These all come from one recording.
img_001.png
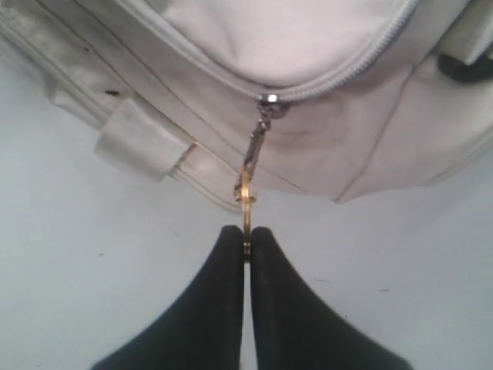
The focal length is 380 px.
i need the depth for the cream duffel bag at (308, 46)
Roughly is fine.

About 16 centimetres.

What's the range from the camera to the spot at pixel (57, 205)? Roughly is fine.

About 33 centimetres.

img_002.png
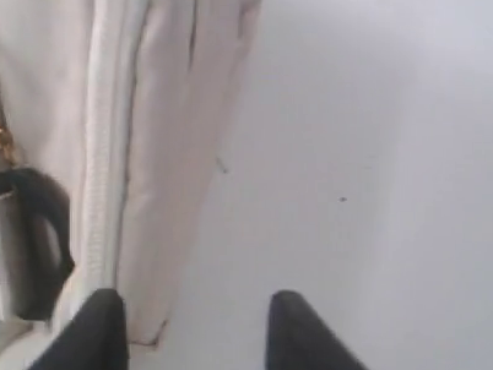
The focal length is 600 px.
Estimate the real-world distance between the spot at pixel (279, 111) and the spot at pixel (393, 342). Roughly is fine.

About 16 centimetres.

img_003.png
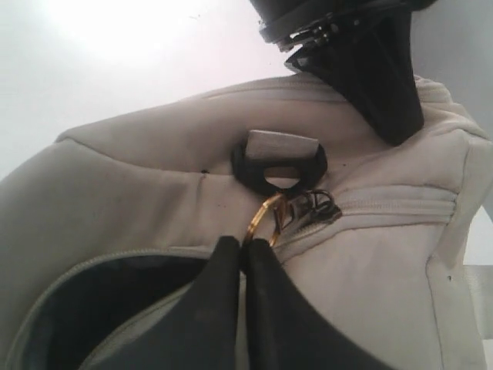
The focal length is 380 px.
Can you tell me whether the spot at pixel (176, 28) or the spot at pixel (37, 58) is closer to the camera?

The spot at pixel (37, 58).

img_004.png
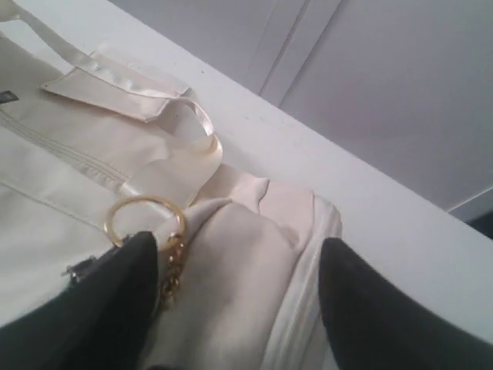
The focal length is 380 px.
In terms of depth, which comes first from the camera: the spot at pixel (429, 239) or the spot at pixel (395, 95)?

The spot at pixel (429, 239).

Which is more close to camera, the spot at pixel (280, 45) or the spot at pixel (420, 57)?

The spot at pixel (420, 57).

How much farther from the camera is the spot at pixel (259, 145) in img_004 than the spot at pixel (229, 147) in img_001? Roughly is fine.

25 centimetres.

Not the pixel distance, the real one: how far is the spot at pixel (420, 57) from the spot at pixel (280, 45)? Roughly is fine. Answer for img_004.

About 31 centimetres.

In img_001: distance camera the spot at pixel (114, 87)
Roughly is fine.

About 20 centimetres.

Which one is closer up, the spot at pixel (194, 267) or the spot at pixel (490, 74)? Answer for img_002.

The spot at pixel (194, 267).

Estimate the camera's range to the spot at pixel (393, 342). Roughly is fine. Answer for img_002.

About 38 centimetres.

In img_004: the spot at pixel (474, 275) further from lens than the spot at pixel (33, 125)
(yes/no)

Yes.

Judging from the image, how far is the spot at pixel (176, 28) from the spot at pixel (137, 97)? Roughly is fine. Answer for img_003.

About 12 centimetres.

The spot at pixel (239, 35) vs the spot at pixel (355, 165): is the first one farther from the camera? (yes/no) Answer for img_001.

No.

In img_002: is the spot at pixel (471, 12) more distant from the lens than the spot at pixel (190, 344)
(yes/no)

Yes.

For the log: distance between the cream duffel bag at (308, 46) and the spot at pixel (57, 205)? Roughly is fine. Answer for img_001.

About 26 centimetres.

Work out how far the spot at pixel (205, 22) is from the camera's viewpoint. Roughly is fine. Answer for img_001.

About 16 centimetres.

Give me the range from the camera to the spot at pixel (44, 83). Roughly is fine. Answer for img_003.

About 35 centimetres.

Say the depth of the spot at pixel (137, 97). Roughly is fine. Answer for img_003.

About 38 centimetres.

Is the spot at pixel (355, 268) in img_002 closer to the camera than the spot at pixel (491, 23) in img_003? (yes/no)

Yes.

